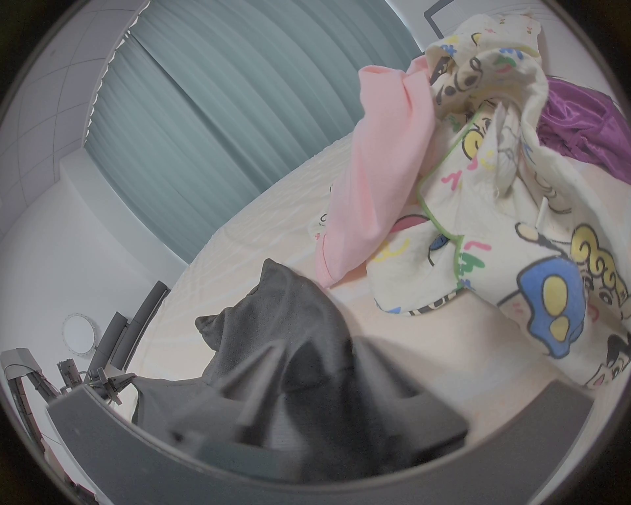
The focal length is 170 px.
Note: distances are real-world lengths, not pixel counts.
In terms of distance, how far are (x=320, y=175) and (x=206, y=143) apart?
1331 mm

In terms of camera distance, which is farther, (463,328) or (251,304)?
(251,304)

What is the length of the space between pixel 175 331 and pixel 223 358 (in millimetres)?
291

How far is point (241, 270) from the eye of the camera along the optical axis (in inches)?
11.25

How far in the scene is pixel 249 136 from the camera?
1110 mm

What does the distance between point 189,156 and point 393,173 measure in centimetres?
177.5

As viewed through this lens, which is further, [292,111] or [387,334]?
[292,111]

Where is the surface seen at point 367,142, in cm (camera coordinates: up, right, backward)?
(5.6, 2.7, -7.6)

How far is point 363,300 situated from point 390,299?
0.025 metres

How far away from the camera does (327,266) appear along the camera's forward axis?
13.0 centimetres

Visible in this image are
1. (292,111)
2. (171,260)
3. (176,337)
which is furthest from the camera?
(171,260)

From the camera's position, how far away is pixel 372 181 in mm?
78

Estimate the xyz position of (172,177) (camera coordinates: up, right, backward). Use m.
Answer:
(0.726, -1.383, -1.270)

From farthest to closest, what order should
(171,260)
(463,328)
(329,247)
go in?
(171,260) > (329,247) > (463,328)

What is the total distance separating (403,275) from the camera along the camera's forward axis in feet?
0.280

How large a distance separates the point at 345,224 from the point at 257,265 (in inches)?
7.53

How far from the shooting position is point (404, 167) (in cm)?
6.7

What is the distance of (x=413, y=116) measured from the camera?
0.202ft

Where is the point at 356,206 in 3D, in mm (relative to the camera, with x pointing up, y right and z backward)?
(26, 23, -92)

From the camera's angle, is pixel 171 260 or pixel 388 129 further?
pixel 171 260

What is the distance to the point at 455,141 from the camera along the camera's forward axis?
0.062m

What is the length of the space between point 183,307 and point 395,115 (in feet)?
1.852

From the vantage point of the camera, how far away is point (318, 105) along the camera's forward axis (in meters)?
0.975
